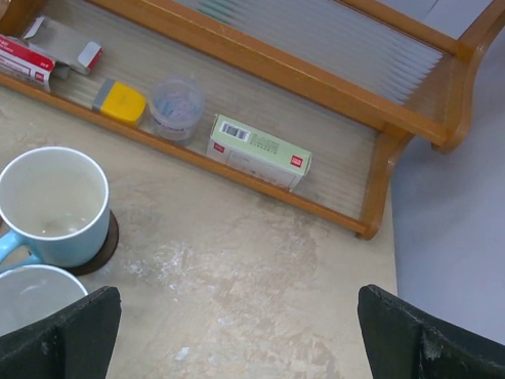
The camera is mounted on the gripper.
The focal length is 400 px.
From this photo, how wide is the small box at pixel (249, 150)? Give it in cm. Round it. 5 cm
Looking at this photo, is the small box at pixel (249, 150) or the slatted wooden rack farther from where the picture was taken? the slatted wooden rack
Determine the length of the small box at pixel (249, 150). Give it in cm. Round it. 11 cm
